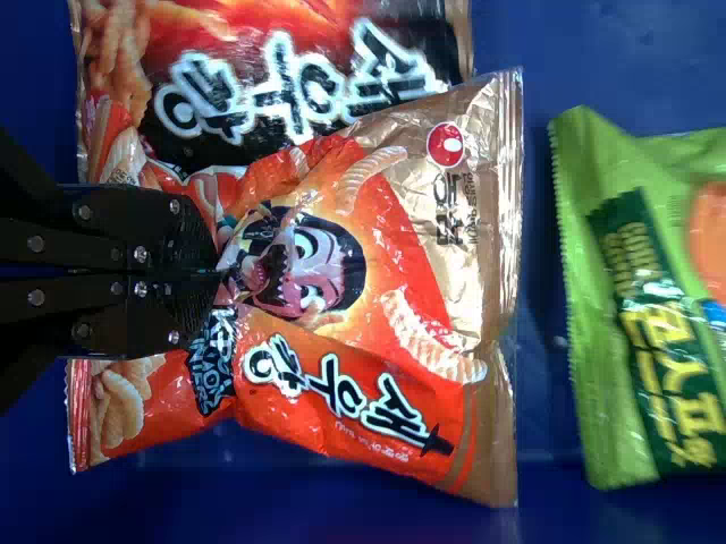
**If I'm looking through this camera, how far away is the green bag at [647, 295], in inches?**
around 6.9 in

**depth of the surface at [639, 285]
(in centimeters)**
around 17.8 cm

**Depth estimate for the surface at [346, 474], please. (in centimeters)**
around 22.7 cm

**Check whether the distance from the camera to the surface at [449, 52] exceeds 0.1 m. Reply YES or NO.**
YES

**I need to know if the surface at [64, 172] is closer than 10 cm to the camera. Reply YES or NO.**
NO

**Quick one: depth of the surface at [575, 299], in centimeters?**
around 19.6 cm

